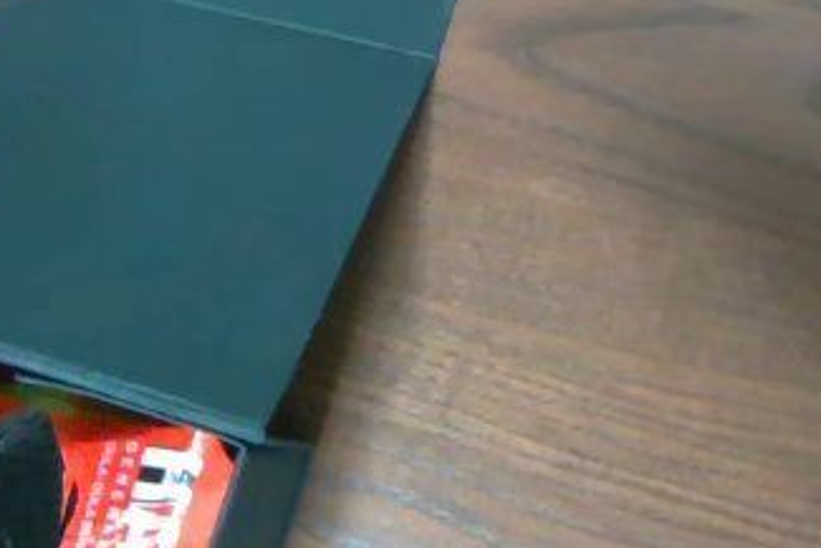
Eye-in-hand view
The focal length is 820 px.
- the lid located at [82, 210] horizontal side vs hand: Left
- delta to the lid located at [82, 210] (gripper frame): Left 5.2 inches, down 2.5 inches, forward 7.4 inches
